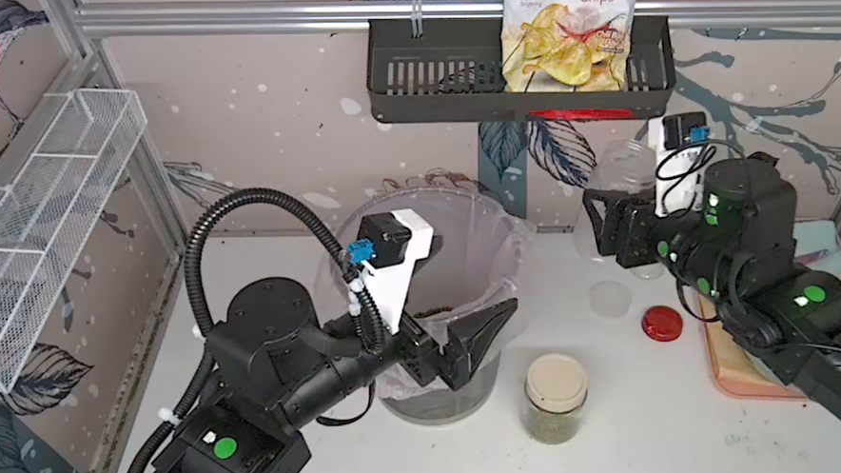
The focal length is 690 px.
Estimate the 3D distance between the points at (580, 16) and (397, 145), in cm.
39.6
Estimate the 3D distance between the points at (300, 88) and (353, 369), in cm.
68.7
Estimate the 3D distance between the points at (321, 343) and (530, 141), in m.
0.793
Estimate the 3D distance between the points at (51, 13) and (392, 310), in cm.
75.0
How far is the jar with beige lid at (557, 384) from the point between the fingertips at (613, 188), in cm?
28.7
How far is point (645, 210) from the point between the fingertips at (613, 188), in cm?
10.8
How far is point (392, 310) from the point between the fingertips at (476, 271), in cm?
10.8
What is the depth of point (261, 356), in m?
0.449
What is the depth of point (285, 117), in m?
1.114
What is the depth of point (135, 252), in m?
1.168
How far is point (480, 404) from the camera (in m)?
0.995
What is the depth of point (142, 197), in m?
1.179
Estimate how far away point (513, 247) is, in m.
0.864
